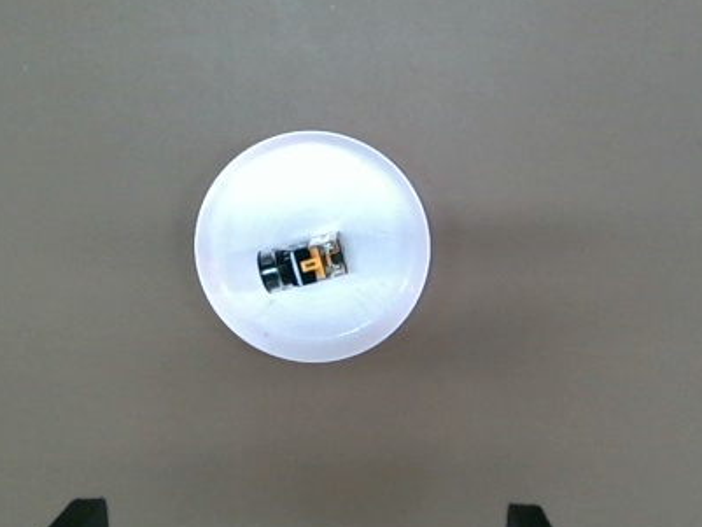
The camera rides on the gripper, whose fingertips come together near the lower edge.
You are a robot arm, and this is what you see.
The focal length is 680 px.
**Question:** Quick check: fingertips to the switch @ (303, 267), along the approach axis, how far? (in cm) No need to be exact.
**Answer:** ~36 cm.

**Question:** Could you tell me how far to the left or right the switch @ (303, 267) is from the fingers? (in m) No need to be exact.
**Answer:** 0.03 m to the left.

